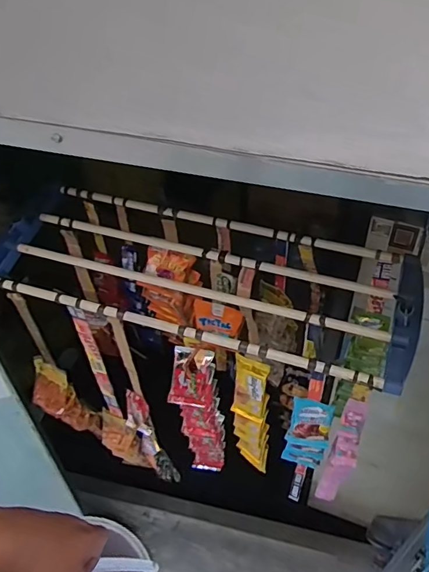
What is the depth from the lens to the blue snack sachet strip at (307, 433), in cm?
87.6
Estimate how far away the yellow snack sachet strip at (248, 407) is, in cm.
87.7
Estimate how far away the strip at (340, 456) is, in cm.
85.9
